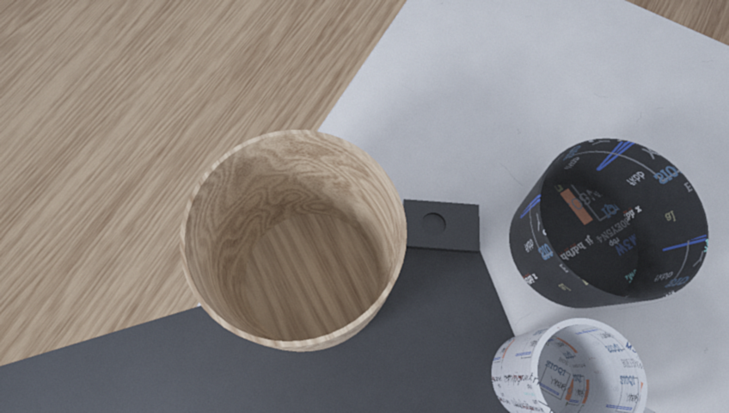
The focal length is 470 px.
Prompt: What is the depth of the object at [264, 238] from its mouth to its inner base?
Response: 13.8 cm.

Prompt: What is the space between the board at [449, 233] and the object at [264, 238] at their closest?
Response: 2.2 cm.

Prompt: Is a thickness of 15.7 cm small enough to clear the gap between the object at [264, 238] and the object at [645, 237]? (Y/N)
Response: N.

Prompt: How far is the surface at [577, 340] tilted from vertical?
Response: 2°.

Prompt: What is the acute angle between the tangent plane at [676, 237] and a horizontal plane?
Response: 86°.

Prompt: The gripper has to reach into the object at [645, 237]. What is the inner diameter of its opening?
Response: 12.2 cm.

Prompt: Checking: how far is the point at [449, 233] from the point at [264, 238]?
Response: 16.2 cm.

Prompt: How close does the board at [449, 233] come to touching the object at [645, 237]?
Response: 2.8 cm.

